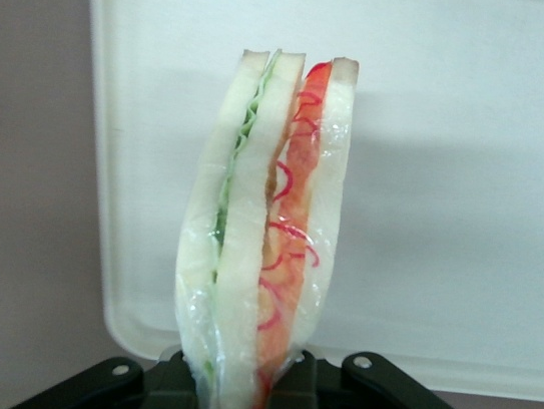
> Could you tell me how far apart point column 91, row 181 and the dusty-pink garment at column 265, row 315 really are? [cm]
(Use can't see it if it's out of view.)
can't see it
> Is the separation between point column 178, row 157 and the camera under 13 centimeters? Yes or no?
no
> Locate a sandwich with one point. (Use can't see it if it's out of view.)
column 262, row 237
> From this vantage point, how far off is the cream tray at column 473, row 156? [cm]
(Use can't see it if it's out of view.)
23.3
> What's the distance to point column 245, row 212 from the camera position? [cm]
11.7
